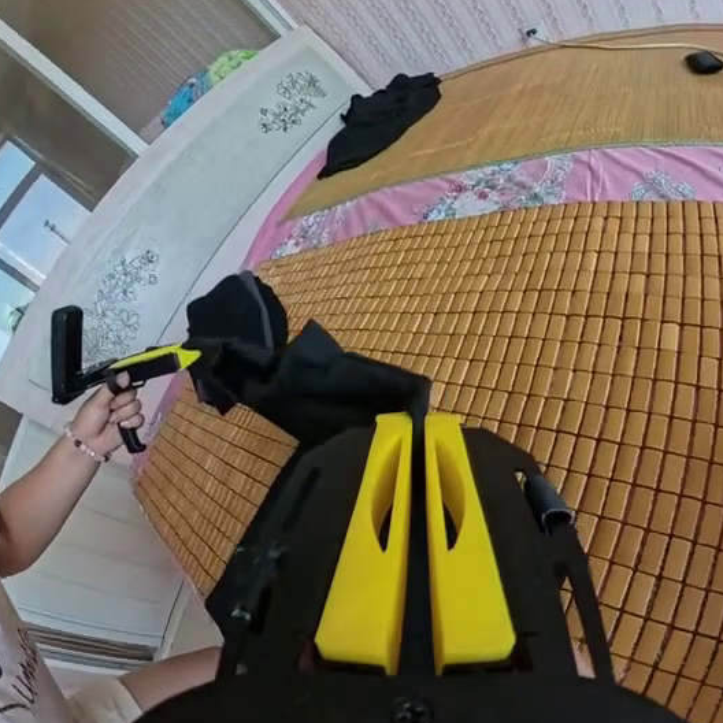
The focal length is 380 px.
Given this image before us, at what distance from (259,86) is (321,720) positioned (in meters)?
2.096

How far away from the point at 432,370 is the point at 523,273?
238mm

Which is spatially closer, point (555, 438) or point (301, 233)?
point (555, 438)

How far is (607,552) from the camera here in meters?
0.332

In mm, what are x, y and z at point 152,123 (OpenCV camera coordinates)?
(-975, -1103, 1473)

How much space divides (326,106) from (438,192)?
1233mm

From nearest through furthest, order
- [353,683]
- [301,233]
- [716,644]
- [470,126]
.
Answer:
[353,683] → [716,644] → [470,126] → [301,233]

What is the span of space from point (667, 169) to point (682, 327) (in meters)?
0.396

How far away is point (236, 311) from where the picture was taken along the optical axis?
1058 mm

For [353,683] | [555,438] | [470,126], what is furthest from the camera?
[470,126]

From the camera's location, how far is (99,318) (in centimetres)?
130.1

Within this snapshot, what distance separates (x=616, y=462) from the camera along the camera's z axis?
382mm

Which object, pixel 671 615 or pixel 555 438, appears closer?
pixel 671 615

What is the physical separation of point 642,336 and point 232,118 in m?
1.795

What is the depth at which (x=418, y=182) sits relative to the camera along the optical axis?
3.478 feet

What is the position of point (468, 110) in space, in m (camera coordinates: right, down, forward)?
(0.347, -0.897, 1.175)

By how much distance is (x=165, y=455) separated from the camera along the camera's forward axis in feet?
3.811

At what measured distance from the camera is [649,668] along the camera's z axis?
0.764 ft

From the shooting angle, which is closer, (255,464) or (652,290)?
(652,290)

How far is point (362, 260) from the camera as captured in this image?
3.246ft

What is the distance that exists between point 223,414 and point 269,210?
1031mm

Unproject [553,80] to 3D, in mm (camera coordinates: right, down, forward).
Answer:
(591, -959, 991)

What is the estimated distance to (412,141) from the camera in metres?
1.270
